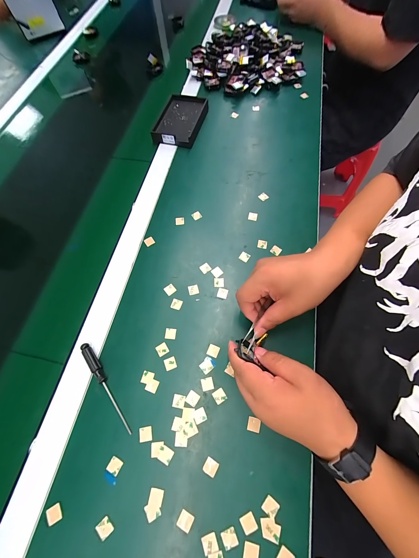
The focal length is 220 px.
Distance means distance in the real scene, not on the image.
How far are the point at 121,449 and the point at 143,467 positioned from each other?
0.035 metres

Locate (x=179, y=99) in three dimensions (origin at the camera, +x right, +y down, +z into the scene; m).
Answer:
(-0.070, -0.415, 0.514)

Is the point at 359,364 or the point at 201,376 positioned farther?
the point at 201,376

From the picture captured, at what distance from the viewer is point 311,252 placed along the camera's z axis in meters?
0.287

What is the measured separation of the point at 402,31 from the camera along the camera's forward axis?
546mm

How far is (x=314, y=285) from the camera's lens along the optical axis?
0.255m

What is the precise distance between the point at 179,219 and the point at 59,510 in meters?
0.421

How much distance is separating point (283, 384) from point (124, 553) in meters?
0.251

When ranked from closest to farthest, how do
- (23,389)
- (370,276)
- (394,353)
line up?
(394,353) < (370,276) < (23,389)

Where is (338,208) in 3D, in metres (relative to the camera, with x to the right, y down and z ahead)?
(0.698, -0.379, 1.198)

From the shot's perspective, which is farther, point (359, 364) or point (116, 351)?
point (116, 351)

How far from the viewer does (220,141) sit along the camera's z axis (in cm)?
48.1

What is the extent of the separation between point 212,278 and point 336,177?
1406 millimetres

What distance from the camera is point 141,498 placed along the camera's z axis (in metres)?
0.257

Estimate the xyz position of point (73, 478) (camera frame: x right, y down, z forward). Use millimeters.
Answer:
(-163, 240, 266)

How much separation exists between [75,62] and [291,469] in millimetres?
1060

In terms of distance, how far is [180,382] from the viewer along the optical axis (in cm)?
30.2

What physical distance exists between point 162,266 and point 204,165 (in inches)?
9.51

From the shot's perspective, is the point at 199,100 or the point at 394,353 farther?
the point at 199,100

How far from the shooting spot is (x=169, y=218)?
405mm

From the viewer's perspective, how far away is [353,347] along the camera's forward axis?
0.864ft

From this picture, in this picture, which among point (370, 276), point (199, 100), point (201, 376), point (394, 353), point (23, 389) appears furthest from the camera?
point (23, 389)

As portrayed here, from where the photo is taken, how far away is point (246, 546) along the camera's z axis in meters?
0.238
